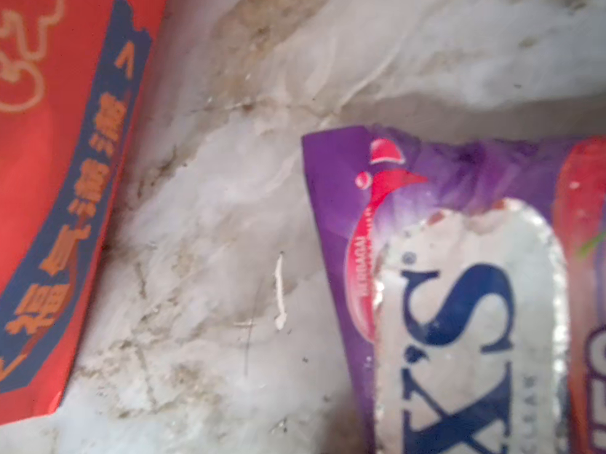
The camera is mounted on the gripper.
Farther one, the spot at column 242, row 437 or the spot at column 378, row 308?
Answer:
The spot at column 242, row 437
For the log: distance between the spot at column 242, row 437 and the spot at column 477, row 360? Answer in inches.
Answer:
2.7 inches
Which one is closer to the lens, the spot at column 148, row 244 or the spot at column 383, row 170, in this image?
Answer:
The spot at column 383, row 170
how far the spot at column 378, row 308 from the spot at column 35, row 140
Answer in inches.
Answer:
3.0 inches
Guess how far the spot at column 477, row 360 is from the lens. Answer in inches.
Answer:
2.8 inches
What is the depth value of the spot at column 445, row 217? Answer in inches.
Answer:
3.0 inches
Report the point-to-point distance between the spot at column 445, row 217 and the spot at column 148, row 244. Answer in inches.
Answer:
3.5 inches
Estimate the camera's range to the spot at column 35, row 140. Answer in inches.
Answer:
3.3 inches
